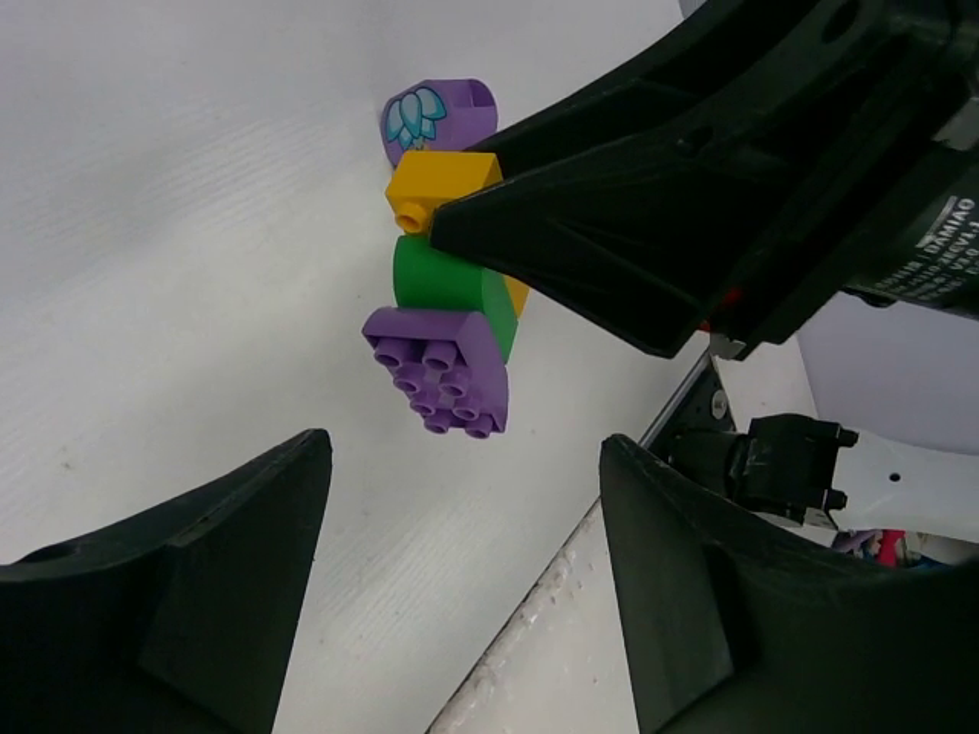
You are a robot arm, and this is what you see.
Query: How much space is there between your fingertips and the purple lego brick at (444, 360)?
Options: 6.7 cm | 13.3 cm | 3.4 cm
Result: 3.4 cm
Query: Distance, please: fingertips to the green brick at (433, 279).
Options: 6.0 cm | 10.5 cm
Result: 6.0 cm
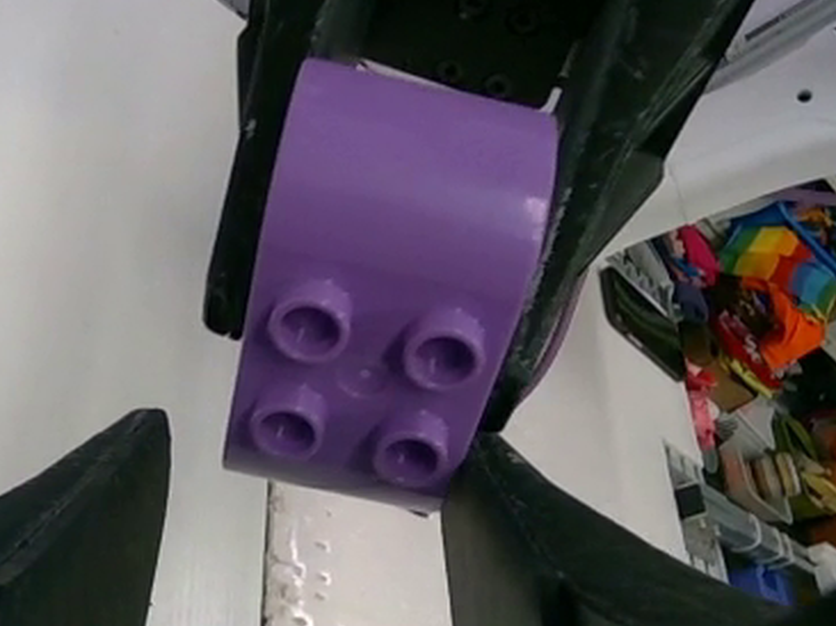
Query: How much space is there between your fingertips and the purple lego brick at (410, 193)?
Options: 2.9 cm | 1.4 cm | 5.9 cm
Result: 5.9 cm
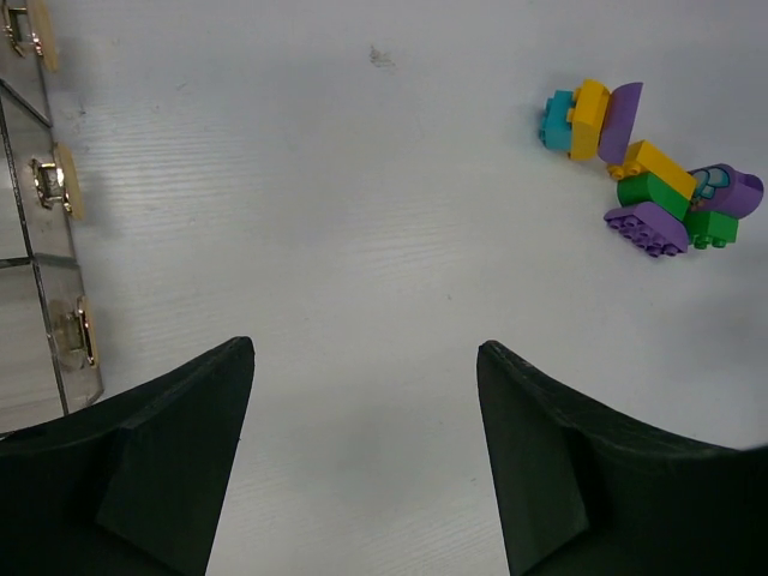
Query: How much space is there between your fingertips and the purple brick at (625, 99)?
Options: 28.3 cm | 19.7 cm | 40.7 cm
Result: 28.3 cm
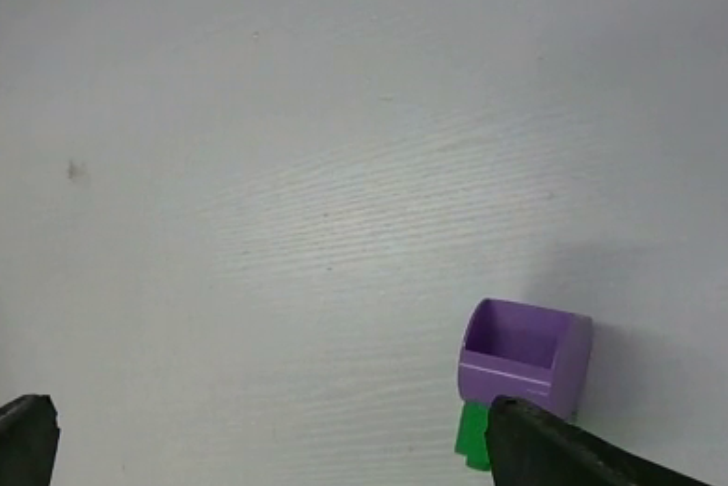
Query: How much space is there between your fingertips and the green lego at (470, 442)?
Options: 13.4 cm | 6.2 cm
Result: 13.4 cm
